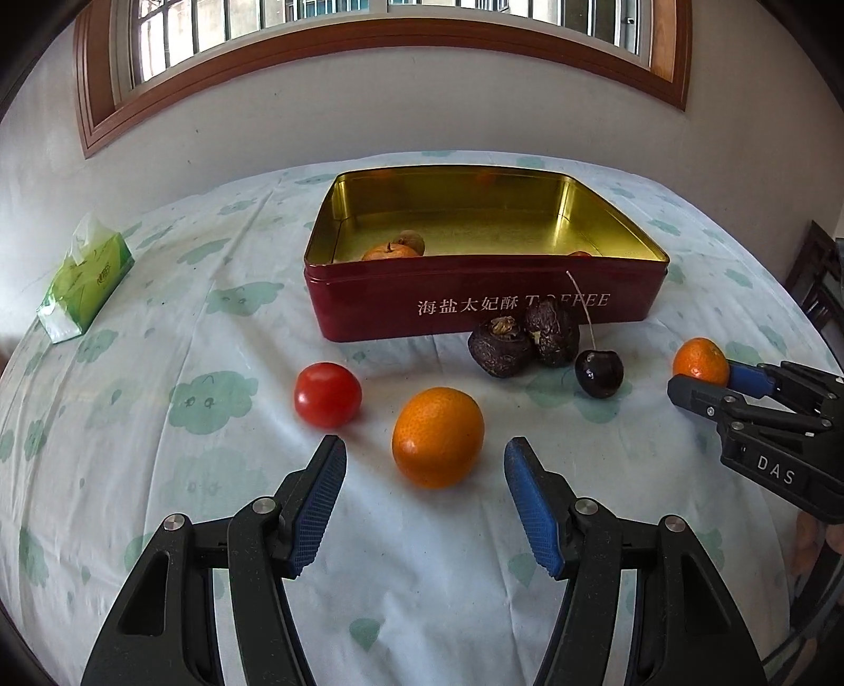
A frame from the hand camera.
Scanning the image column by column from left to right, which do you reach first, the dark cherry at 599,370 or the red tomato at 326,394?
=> the red tomato
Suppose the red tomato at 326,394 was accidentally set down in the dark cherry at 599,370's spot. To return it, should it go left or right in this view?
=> left
